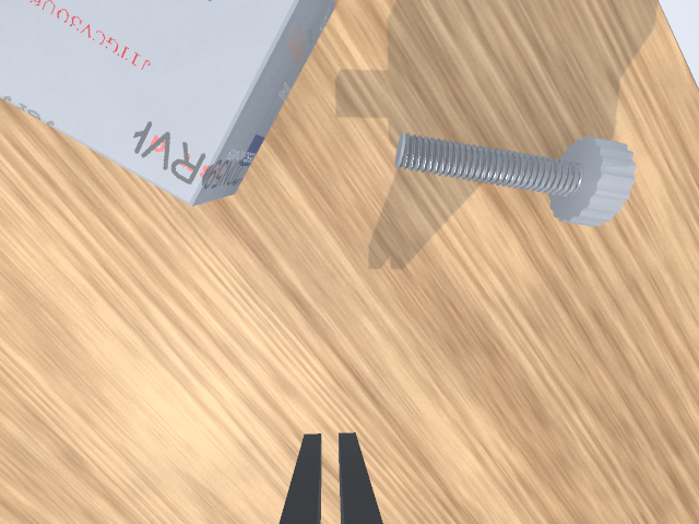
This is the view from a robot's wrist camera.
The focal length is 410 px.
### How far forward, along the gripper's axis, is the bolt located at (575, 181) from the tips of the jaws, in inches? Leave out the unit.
1.4

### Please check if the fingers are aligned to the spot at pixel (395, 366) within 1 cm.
No

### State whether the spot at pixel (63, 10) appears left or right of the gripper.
left

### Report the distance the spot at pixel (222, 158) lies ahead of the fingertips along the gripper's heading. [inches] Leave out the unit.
0.6

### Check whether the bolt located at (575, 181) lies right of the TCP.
Yes

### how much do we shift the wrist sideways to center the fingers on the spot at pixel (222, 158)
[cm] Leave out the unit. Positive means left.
2.8

